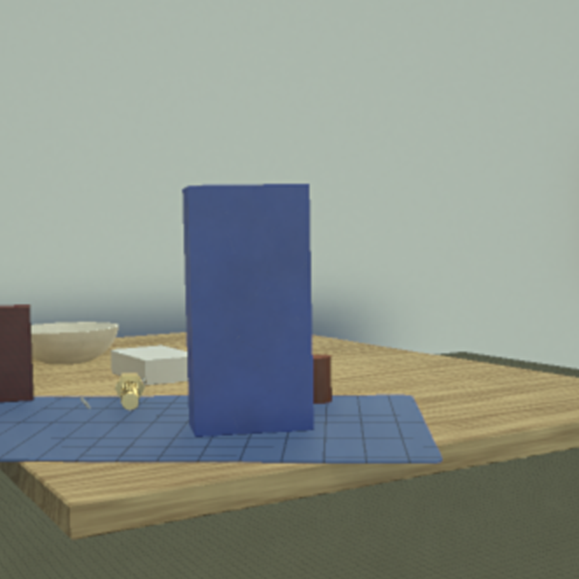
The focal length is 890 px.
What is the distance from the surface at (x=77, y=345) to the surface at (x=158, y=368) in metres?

0.224

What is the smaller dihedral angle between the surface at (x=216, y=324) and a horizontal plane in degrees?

90

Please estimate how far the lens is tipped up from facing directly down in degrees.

87

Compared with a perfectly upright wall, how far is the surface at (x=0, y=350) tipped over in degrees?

0

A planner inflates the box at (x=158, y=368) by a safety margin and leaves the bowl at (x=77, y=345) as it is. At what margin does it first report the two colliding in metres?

0.084

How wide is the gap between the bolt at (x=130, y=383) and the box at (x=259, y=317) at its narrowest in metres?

0.081

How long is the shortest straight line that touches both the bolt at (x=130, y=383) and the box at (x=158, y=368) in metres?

0.105

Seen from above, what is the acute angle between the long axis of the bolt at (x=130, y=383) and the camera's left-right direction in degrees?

80

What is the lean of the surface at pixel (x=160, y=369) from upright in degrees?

0

